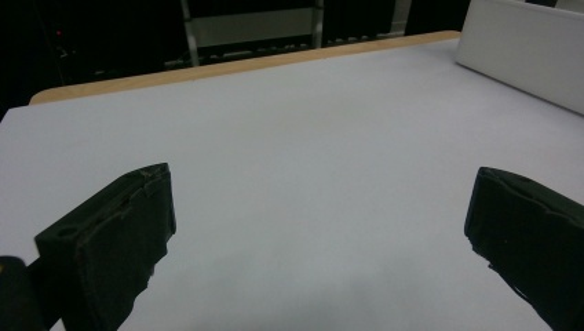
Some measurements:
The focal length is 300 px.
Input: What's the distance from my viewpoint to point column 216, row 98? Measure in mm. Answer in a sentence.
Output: Relative to the camera, point column 216, row 98 sits at a depth of 345 mm.
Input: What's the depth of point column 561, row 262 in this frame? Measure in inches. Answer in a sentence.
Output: The z-distance from the camera to point column 561, row 262 is 2.5 in.
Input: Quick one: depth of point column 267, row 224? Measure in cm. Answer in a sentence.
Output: Looking through the camera, point column 267, row 224 is about 20.5 cm away.
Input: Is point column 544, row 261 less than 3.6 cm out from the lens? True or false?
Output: False.
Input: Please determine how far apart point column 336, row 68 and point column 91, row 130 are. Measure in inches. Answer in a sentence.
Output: The real-world distance between point column 336, row 68 and point column 91, row 130 is approximately 12.3 in.
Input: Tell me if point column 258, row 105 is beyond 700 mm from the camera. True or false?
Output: False.
